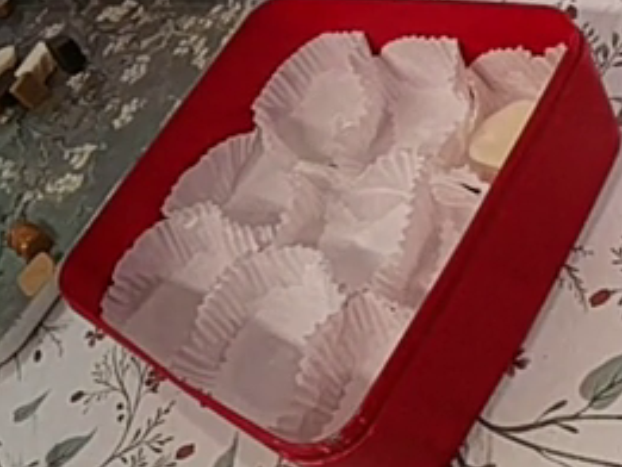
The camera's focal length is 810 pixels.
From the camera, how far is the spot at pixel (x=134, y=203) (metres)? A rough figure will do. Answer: about 0.37 m
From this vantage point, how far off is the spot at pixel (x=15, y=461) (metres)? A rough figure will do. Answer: about 0.38 m
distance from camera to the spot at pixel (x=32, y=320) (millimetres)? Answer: about 417 mm
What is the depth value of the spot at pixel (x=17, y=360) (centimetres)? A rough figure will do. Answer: about 42 cm
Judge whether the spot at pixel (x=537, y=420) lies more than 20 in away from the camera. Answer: nope
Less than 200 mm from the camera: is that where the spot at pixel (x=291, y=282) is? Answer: nope
